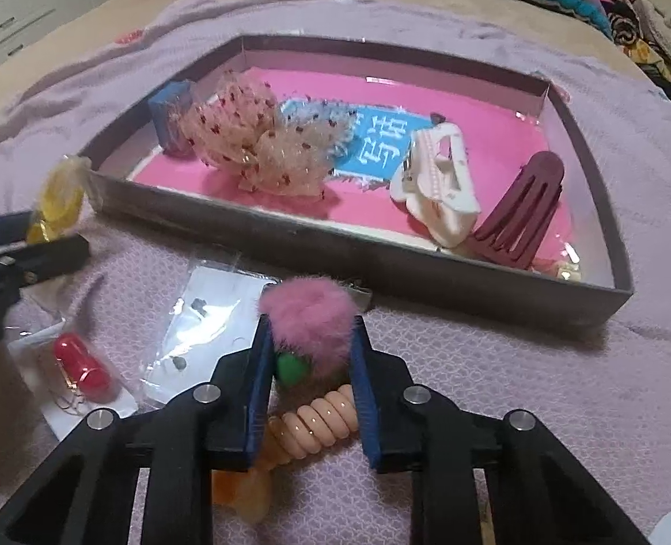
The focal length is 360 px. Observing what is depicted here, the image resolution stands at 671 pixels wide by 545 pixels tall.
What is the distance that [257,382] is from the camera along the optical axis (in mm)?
89

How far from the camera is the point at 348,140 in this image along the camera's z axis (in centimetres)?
22.3

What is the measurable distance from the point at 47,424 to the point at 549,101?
1.335 ft

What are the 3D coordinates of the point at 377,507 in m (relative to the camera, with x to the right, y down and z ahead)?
(0.017, 0.087, 0.109)

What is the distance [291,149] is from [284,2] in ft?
1.537

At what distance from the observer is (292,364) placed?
0.116m

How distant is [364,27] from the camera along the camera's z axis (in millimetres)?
370

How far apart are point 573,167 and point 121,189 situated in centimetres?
27.8

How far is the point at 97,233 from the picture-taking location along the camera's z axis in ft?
0.578

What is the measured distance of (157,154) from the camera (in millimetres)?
222

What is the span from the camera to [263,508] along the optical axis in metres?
0.104

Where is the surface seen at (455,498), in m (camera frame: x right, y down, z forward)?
(0.023, 0.042, 0.053)

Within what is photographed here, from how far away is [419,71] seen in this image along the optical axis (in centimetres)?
27.2

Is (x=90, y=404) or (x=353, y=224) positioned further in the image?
(x=353, y=224)

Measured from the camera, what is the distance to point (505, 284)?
0.419ft

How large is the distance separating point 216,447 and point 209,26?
20.45 inches

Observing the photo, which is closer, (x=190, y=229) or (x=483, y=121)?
(x=190, y=229)

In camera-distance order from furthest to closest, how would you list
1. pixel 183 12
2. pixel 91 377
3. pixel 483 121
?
pixel 183 12, pixel 483 121, pixel 91 377

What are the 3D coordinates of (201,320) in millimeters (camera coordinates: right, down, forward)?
(-55, 20, 138)

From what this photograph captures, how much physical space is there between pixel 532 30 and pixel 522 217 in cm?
61.6

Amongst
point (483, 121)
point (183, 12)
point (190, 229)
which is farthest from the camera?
point (183, 12)

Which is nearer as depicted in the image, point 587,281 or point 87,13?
point 587,281

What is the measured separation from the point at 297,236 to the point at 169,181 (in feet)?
0.391
